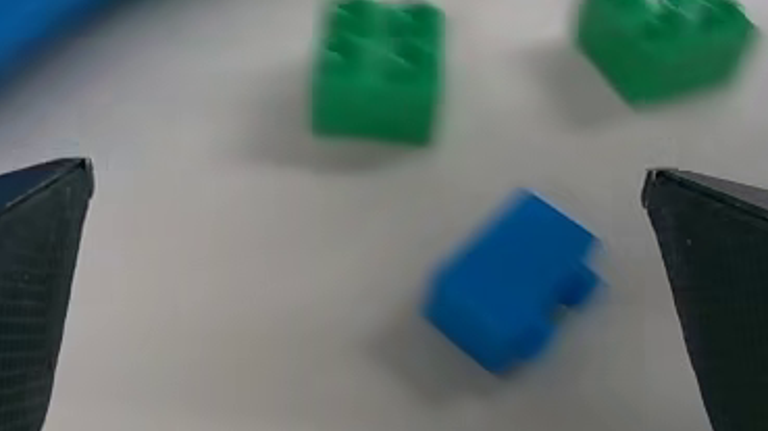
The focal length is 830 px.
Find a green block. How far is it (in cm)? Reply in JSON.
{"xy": [379, 53], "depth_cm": 20.6}
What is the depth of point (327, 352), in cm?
16.9
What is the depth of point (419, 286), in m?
0.181
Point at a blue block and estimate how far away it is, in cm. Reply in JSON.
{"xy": [500, 298], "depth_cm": 16.1}
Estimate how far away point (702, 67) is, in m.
0.213
